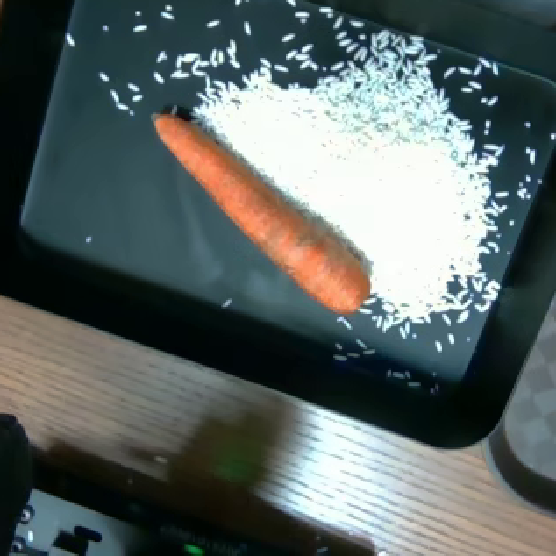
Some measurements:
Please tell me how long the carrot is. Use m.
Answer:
0.134
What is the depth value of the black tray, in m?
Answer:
0.303
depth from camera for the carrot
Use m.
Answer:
0.264
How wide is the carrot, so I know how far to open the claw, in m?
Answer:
0.024
